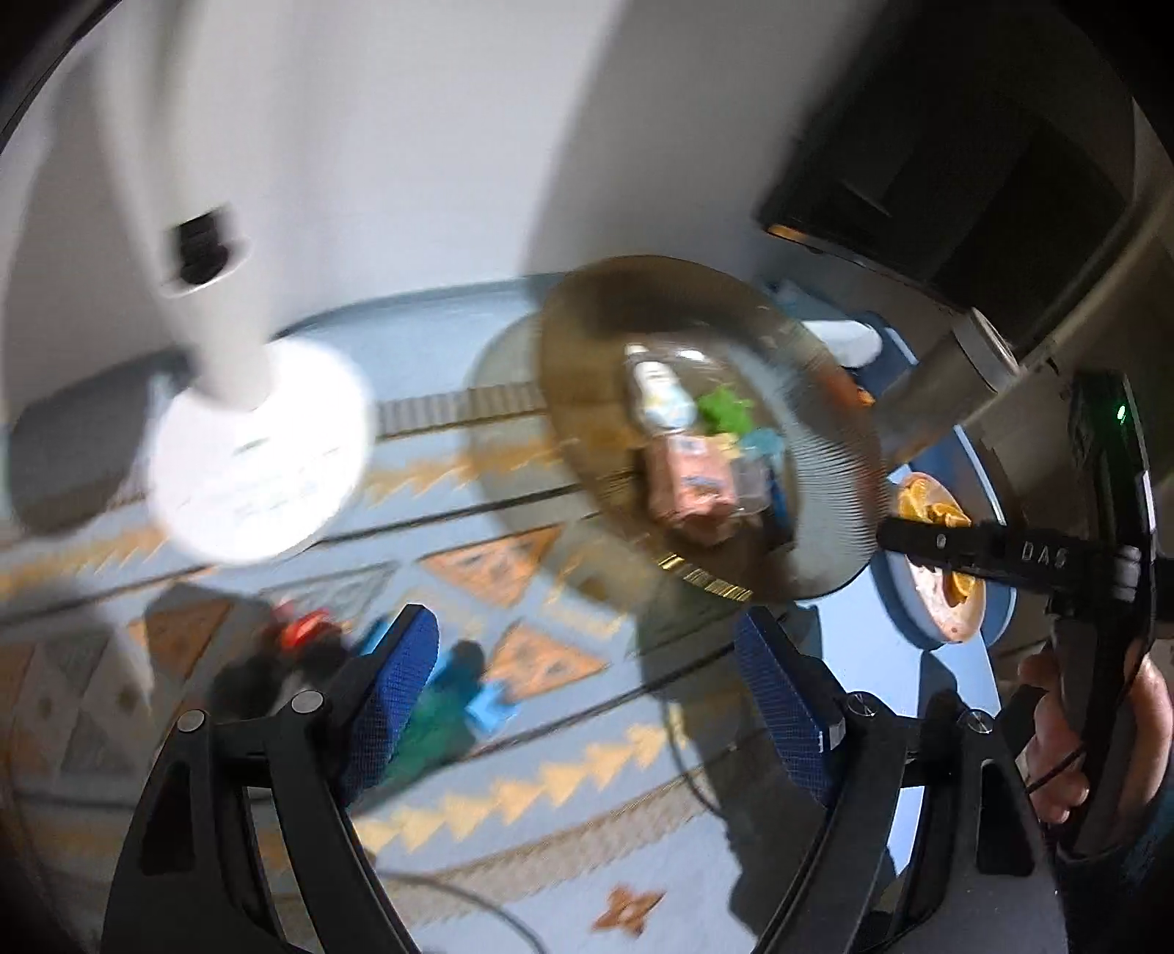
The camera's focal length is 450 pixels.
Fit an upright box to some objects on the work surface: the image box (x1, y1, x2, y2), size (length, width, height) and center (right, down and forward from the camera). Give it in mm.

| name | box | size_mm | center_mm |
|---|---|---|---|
| red toy | [278, 609, 338, 652] | [32, 14, 17] | [-142, 78, 186] |

